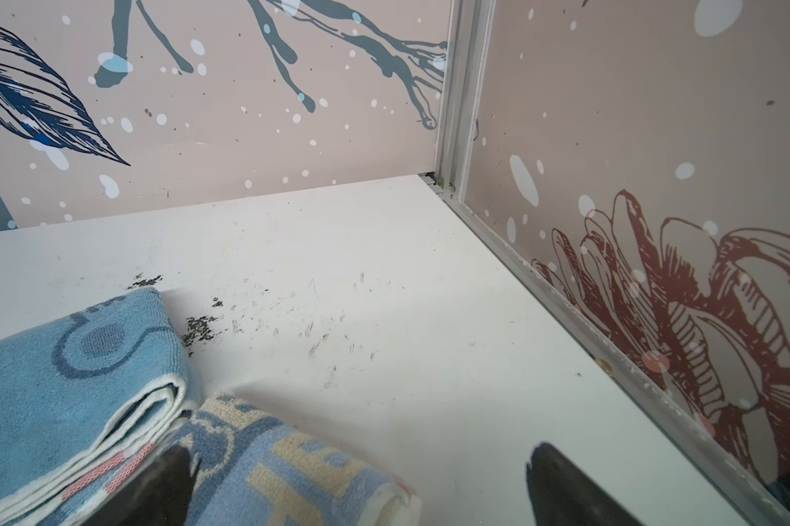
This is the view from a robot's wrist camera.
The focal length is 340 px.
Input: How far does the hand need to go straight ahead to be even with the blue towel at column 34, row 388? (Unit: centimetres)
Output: approx. 8.8 centimetres
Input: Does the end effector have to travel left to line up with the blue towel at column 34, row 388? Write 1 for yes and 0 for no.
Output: 1
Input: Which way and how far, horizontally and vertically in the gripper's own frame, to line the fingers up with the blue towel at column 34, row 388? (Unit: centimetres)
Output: left: 19.6 centimetres; down: 6.4 centimetres
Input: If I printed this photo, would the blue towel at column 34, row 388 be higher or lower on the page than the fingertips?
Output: higher
